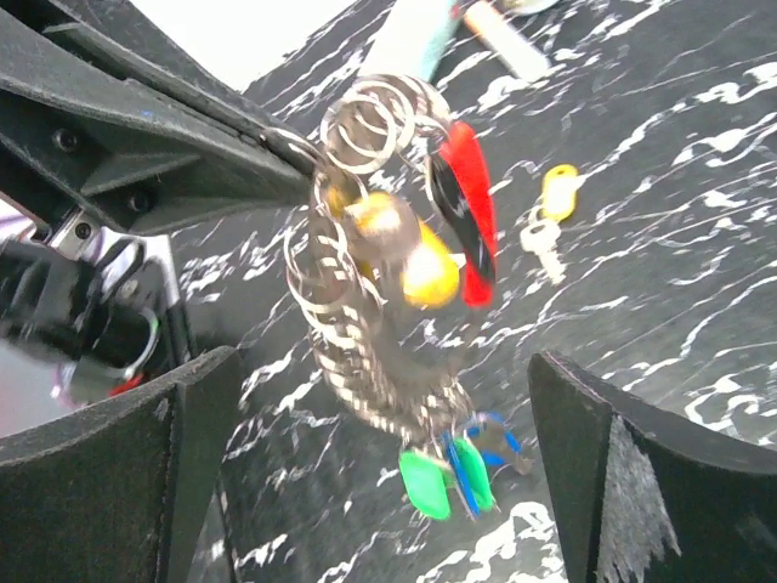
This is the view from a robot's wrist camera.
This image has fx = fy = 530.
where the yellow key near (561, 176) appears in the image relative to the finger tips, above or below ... above
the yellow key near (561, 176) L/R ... right
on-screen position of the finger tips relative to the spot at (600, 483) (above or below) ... above
